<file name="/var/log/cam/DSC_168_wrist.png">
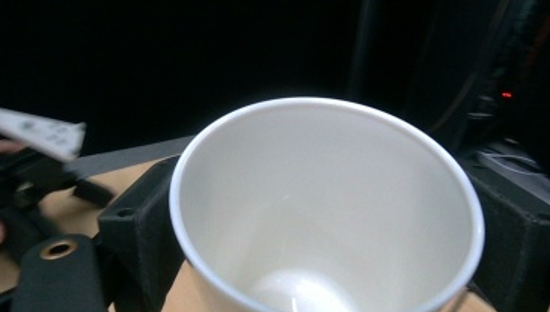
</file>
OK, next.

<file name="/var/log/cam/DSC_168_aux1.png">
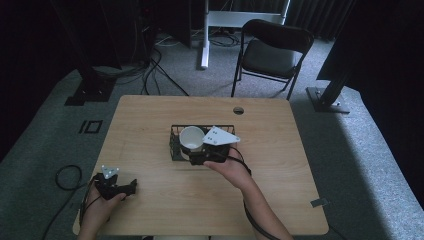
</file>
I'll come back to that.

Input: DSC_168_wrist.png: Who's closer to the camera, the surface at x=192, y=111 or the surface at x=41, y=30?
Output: The surface at x=41, y=30
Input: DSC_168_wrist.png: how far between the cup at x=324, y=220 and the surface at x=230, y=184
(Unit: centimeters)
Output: 5.1 cm
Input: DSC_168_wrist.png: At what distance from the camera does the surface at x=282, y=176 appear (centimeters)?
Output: 12.6 cm
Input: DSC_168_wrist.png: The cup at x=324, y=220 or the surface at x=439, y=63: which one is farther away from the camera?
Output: The surface at x=439, y=63
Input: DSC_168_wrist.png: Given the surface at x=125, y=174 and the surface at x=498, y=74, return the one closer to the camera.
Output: The surface at x=125, y=174
